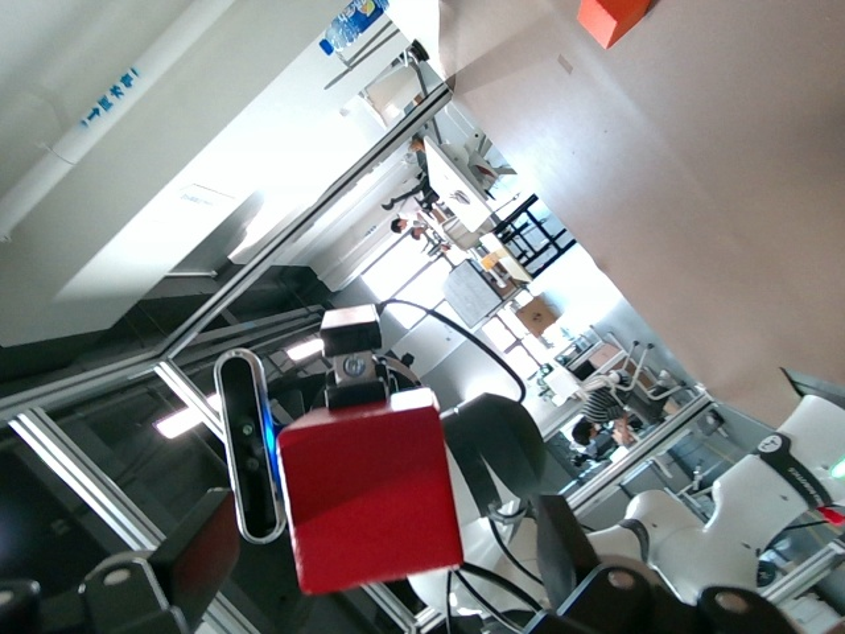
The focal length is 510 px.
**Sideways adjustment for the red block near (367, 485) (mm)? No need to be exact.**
Left 8 mm.

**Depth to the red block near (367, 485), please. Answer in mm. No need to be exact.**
166 mm.

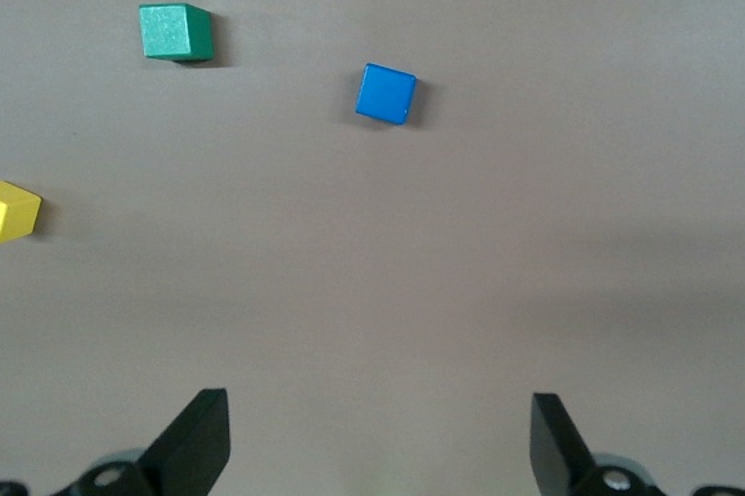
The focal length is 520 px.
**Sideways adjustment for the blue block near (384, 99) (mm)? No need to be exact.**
Left 19 mm.

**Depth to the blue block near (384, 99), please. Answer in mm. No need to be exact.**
487 mm.

